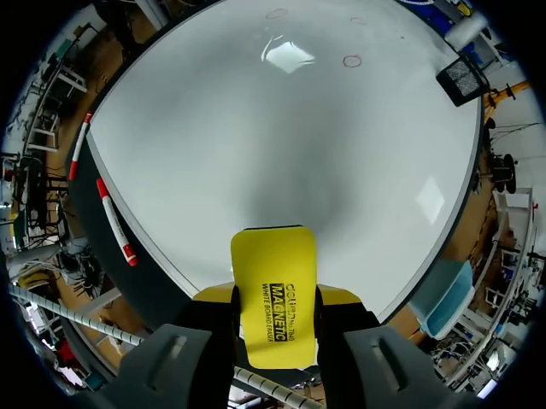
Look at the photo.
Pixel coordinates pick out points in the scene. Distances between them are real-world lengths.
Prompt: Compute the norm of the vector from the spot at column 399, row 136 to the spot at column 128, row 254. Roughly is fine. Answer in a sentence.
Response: The segment joining the spot at column 399, row 136 and the spot at column 128, row 254 has a length of 15 inches.

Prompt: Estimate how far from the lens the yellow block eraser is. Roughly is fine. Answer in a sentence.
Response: Measured from the camera, the yellow block eraser is 3 inches away.

